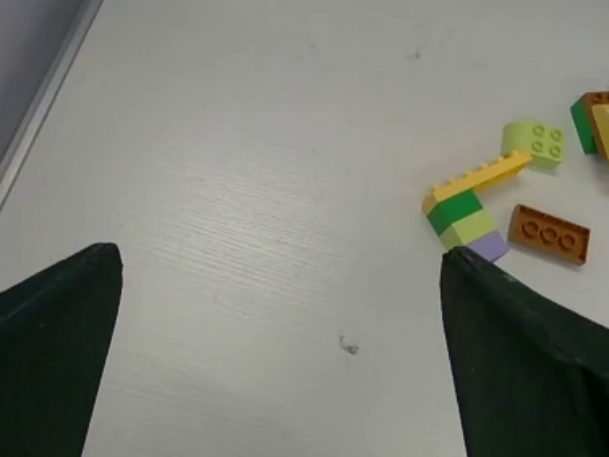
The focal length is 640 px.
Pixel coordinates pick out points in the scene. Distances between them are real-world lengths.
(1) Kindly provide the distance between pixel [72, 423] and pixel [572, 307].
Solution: 465 millimeters
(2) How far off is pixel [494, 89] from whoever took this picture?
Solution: 570 millimeters
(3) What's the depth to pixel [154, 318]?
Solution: 465 millimeters
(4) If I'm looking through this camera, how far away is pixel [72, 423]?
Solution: 121 millimeters
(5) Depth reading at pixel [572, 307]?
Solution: 507 millimeters
